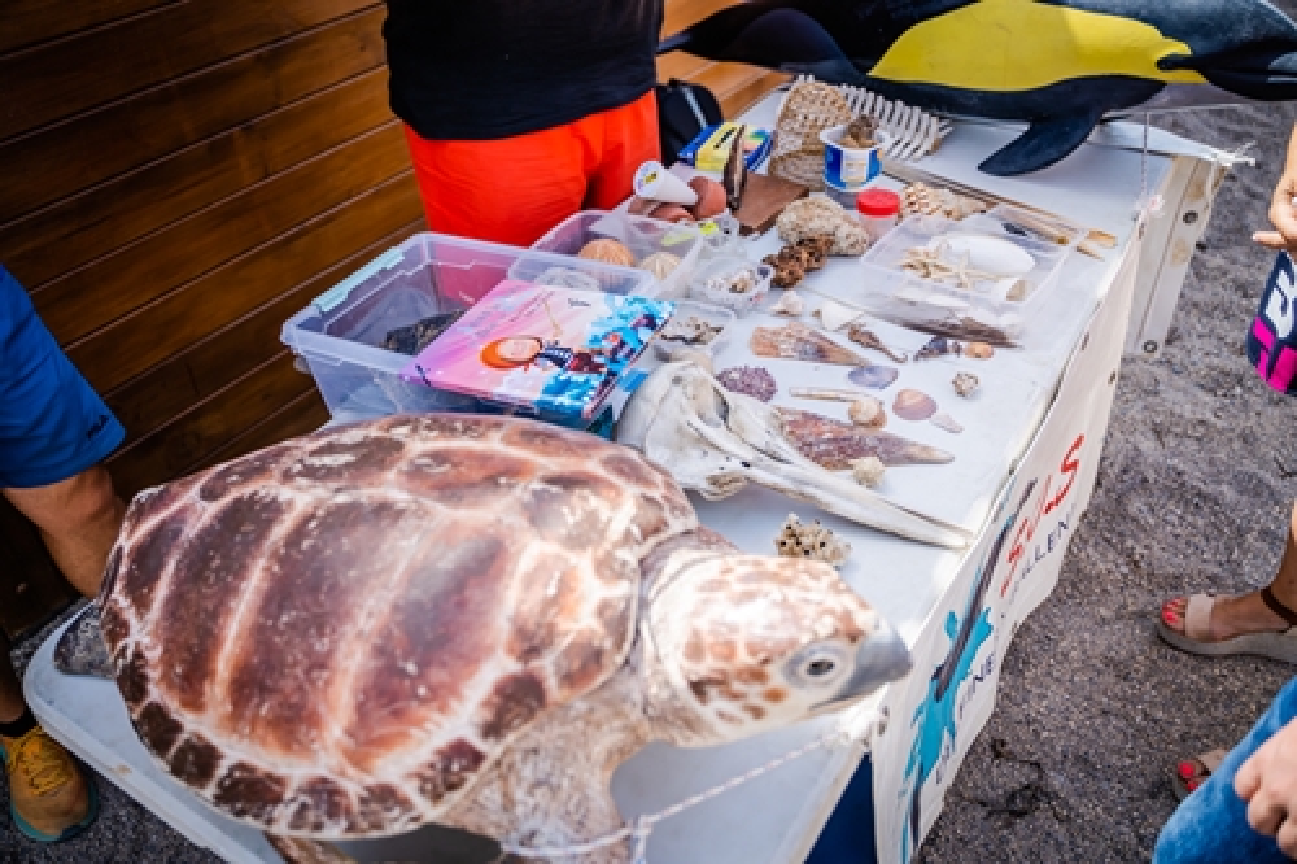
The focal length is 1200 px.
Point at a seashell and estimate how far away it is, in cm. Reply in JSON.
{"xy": [852, 442], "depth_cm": 134.8}
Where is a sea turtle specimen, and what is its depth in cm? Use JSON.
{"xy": [457, 634], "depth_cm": 93.6}
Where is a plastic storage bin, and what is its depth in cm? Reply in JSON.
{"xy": [411, 302], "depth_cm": 151.8}
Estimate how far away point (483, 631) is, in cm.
93.6
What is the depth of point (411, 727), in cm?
91.7
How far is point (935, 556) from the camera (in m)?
1.242
